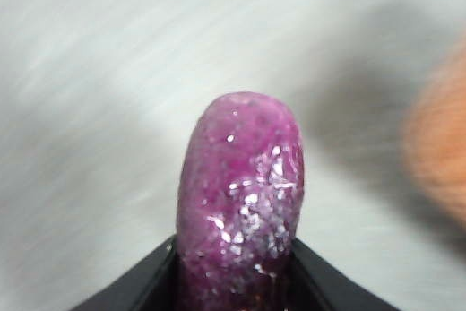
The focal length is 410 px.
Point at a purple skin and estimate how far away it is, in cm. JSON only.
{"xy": [240, 193], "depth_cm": 9.6}
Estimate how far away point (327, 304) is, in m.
0.087
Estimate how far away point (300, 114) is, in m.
0.351
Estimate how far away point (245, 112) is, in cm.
10.4
